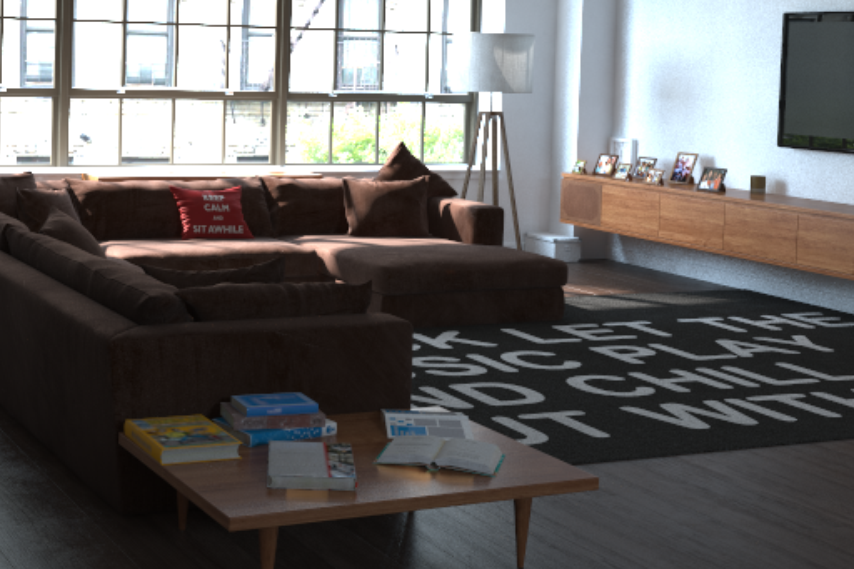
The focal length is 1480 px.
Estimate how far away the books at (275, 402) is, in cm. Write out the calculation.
Opposite edges: (234, 407), (317, 403)
True size ≈ 24.9 cm
Size in pixels = sqrt((317 - 234)^2 + (407 - 403)^2) = 83 px
Distance = focal length * true size / size in pixels = 1480 * 24.9 / 83 = 444.0 cm
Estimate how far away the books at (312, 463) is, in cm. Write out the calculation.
Opposite edges: (267, 466), (355, 469)
True size ≈ 24.1 cm
Size in pixels = sqrt((355 - 267)^2 + (469 - 466)^2) = 88 px
Distance = focal length * true size / size in pixels = 1480 * 24.1 / 88 = 405.3 cm
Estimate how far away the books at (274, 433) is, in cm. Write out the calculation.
Opposite edges: (218, 424), (336, 426)
True size ≈ 35.6 cm
Size in pixels = sqrt((336 - 218)^2 + (426 - 424)^2) = 118 px
Distance = focal length * true size / size in pixels = 1480 * 35.6 / 118 = 446.5 cm
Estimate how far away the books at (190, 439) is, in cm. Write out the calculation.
Opposite edges: (134, 444), (237, 438)
True size ≈ 29.6 cm
Size in pixels = sqrt((237 - 134)^2 + (444 - 438)^2) = 103 px
Distance = focal length * true size / size in pixels = 1480 * 29.6 / 103 = 425.3 cm
